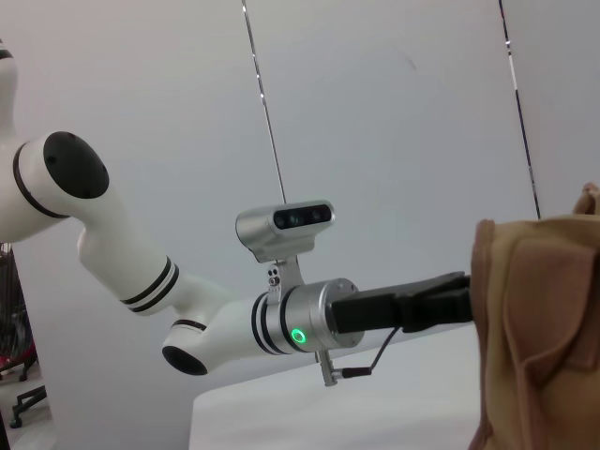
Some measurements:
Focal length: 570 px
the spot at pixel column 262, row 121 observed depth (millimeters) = 841
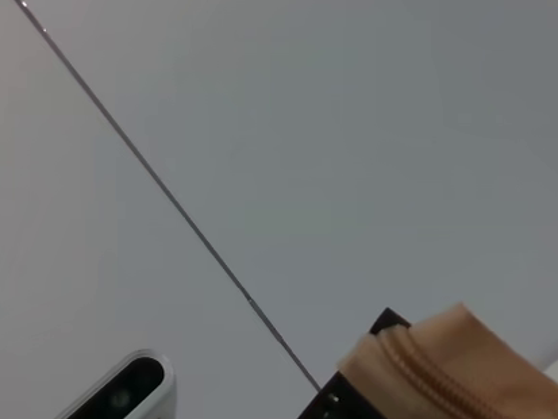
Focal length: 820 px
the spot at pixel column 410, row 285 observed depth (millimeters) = 708
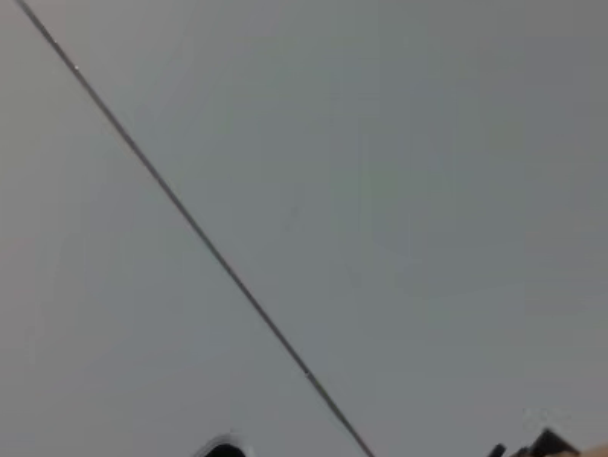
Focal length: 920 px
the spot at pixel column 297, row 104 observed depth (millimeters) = 695
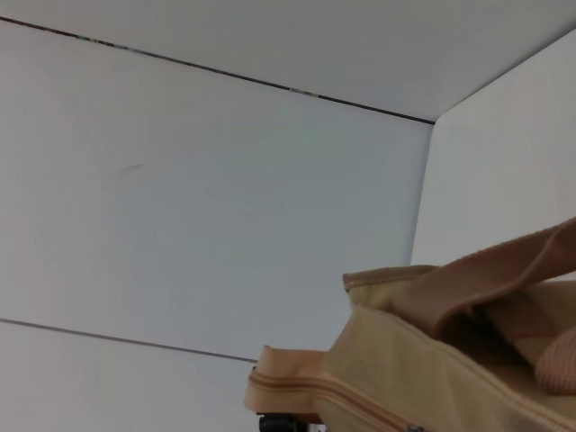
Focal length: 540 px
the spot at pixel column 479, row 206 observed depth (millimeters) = 633
